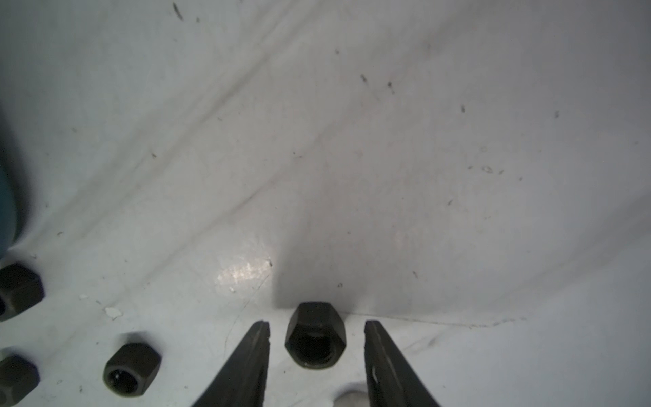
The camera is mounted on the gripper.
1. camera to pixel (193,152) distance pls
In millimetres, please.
88mm
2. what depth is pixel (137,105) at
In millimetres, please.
84mm
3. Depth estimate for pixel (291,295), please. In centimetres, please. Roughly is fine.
10cm
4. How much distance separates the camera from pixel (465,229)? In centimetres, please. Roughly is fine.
9cm
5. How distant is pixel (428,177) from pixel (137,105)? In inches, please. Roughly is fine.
4in
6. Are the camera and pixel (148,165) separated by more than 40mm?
yes
